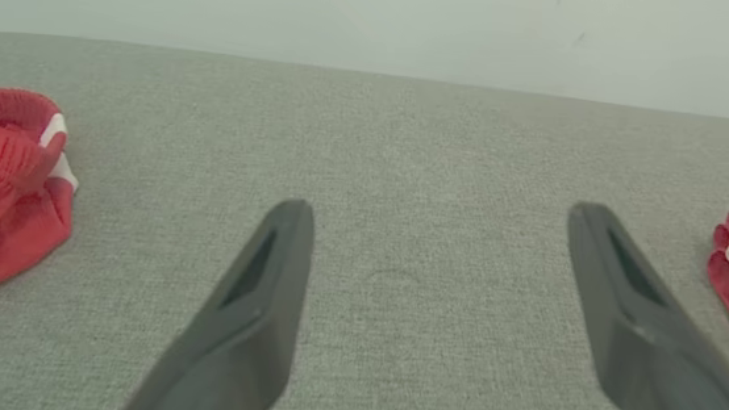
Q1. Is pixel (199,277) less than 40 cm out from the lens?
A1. Yes

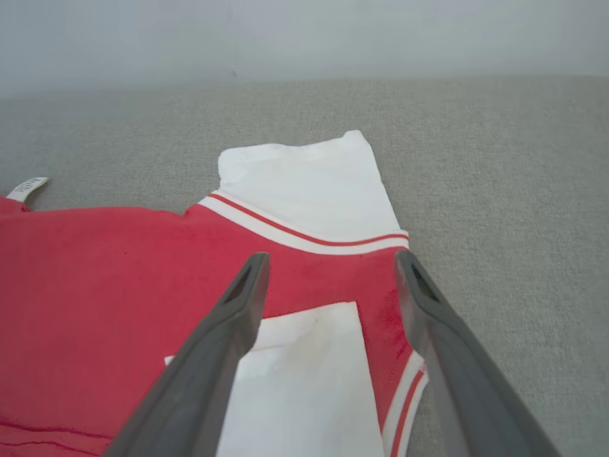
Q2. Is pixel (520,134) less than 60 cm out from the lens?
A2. Yes

